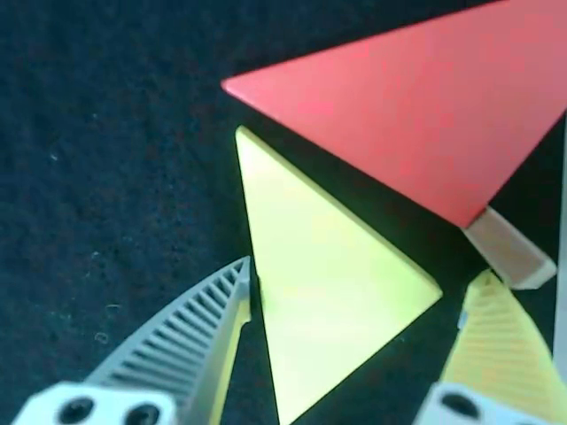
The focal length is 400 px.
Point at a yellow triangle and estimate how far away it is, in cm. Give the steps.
Location: (341, 291)
Edges: (259, 276), (402, 254)
Apparent span = sqrt((402 - 259)^2 + (276 - 254)^2) = 145 px
True span: about 4.0 cm
Distance from the camera = focal length * true span / apparent span = 400 * 4.0 / 145 = 11.0 cm
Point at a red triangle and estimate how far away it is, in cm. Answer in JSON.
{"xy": [410, 124], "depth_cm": 9.0}
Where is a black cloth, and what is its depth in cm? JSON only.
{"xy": [122, 210], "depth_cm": 11.0}
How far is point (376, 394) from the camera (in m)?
0.134
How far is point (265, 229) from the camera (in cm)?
10.8
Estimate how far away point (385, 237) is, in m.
0.109
